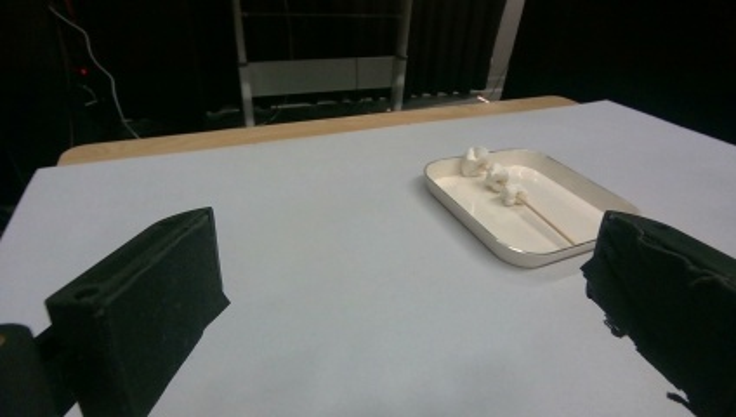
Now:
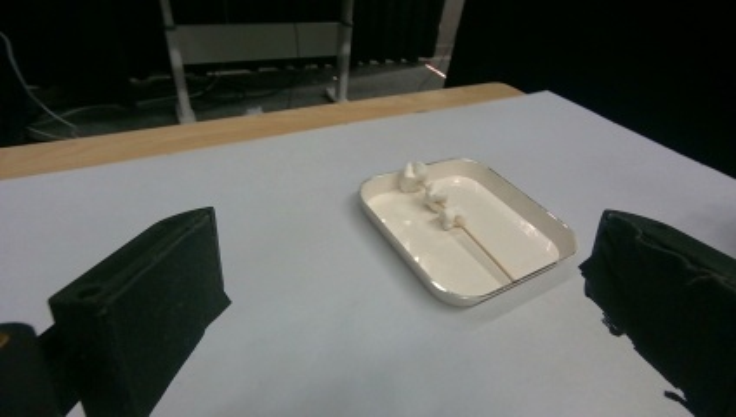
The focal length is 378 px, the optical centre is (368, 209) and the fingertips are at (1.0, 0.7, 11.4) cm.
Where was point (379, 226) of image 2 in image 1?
[444, 201]
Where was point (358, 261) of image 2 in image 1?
[425, 227]
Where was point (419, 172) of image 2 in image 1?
[480, 156]
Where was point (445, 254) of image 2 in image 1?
[507, 226]
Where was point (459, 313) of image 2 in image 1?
[523, 273]
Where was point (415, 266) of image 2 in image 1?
[480, 231]
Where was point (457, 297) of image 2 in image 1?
[522, 255]
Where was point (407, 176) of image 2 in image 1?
[469, 159]
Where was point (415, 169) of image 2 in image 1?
[477, 153]
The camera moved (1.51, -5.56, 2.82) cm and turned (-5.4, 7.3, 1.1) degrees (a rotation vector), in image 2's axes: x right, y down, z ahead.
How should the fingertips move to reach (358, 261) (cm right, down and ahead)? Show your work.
Same point in image 1: (425, 227)
Lens distortion: small
Corrected for the turn = (425, 227) rotated by (5.4, -7.3, -1.1) degrees = (376, 191)
Disparity in y = 191 - 261 = -70 px
Pixels from centre = 191 - 209 = -18 px
Depth = (focal length * move down - pixels from centre * move ahead) / disparity = (378 * (-5.56) - (-18) * 2.82) / (-70) = (-2101.68 - (-50.76)) / (-70) = -2050.92 / (-70) = 29.3 cm
Right of the camera = (x - centre x) * depth / focal length = (358 - 368) * 29.3 / 378 = -0.8 cm
Down from the camera = (y - centre y) * depth / focal length = (261 - 209) * 29.3 / 378 = 4.0 cm
Offset = (right, down, depth) - fingertips = (-0.8, 4.0, 29.3) - (1.0, 0.7, 11.4) = (-1.8, 3.3, 17.9) cm
Between the fingers? no
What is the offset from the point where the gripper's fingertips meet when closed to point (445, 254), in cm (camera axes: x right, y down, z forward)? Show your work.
Same point in image 1: (507, 226)
Lens distortion: small
Corrected for the turn = (507, 226) rotated by (5.4, -7.3, -1.1) degrees = (454, 188)
Disparity in y = 188 - 254 = -66 px
Pixels from centre = 188 - 209 = -21 px
Depth = (focal length * move down - pixels from centre * move ahead) / disparity = (378 * (-5.56) - (-21) * 2.82) / (-66) = (-2101.68 - (-59.22)) / (-66) = -2042.46 / (-66) = 30.9 cm
Right of the camera = (x - centre x) * depth / focal length = (445 - 368) * 30.9 / 378 = 6.3 cm
Down from the camera = (y - centre y) * depth / focal length = (254 - 209) * 30.9 / 378 = 3.7 cm
Offset = (right, down, depth) - fingertips = (6.3, 3.7, 30.9) - (1.0, 0.7, 11.4) = (5.3, 3.0, 19.5) cm
Between the fingers? no
